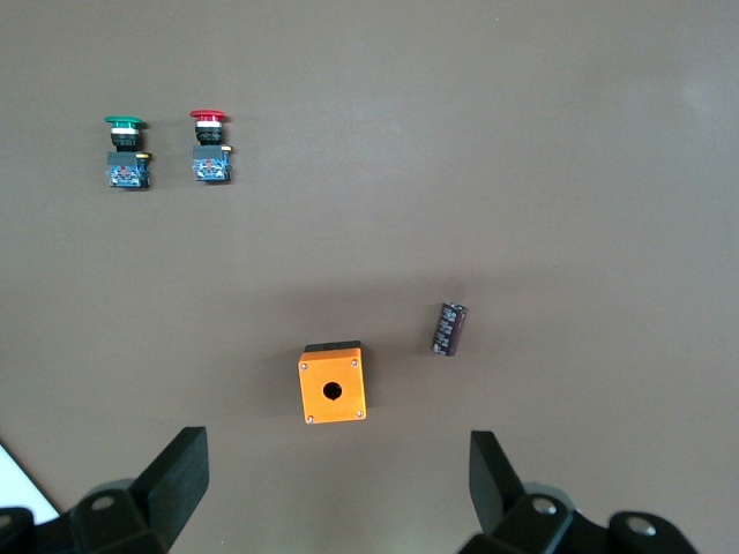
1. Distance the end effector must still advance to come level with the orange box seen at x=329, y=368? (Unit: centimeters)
34.5 centimetres.
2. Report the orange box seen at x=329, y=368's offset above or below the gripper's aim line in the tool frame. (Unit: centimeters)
Down 8.4 centimetres.
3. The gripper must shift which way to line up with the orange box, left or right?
Left.
